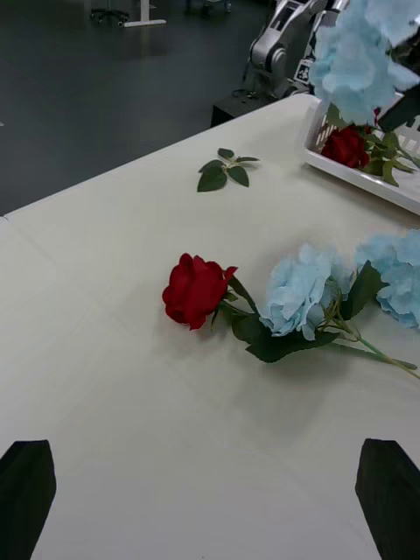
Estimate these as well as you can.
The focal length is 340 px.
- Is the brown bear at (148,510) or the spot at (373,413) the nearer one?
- There isn't a brown bear in this view.
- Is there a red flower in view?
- Yes.
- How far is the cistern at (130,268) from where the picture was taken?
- I don't see the cistern anywhere in the frame.
